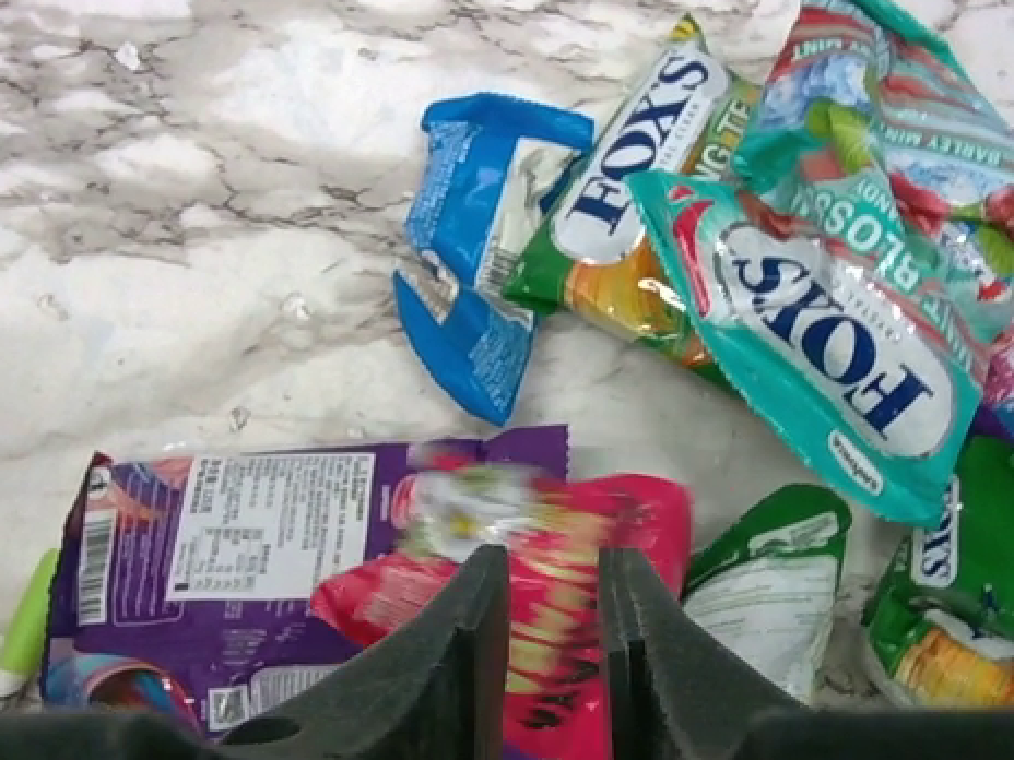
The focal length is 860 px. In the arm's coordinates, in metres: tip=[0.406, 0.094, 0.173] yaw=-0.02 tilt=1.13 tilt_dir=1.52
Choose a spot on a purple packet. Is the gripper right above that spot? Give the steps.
Purple packet: at (263, 540)
Where the gripper would land: (540, 617)
Error right in the image ≈ -0.087 m
Error up in the image ≈ 0.022 m
Image right, in the arm's axes = (cos(yaw), sin(yaw)) = (cos(-0.02), sin(-0.02)) = (1.000, -0.020)
Image up, in the arm's axes = (-sin(yaw), cos(yaw)) = (0.020, 1.000)
Move = error right · image right + error up · image up = -0.087 · (1.000, -0.020) + 0.022 · (0.020, 1.000) = (-0.087, 0.024) m
New position = tip + move = (0.406, 0.094) + (-0.087, 0.024) = (0.319, 0.118) m
Distance to move = √((-0.087)² + 0.024²) = 0.090 m
Lined up (within 0.02 m)? 0.090 ≥ 0.02, so no
